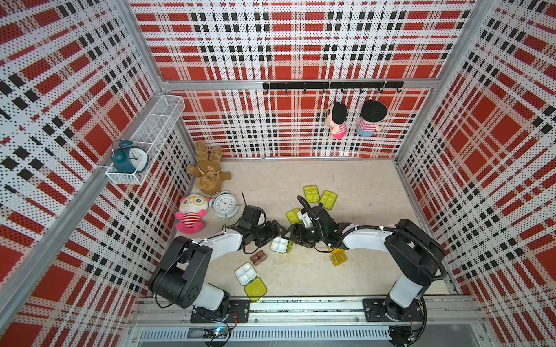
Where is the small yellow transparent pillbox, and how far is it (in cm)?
(337, 260), 84.7 cm
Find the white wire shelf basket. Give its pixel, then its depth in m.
(148, 137), 0.788 m
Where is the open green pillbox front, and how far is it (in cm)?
(255, 290), 80.4 cm
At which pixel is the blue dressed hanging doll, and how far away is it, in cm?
(373, 112), 93.9 cm
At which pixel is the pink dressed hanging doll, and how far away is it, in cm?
(336, 116), 96.3 cm
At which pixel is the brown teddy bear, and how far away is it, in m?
(208, 171), 1.051 m
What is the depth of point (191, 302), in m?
0.452
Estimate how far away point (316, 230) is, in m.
0.770
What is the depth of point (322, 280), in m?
0.825
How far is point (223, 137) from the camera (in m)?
1.168
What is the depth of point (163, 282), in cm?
44.3
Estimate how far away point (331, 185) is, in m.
1.122
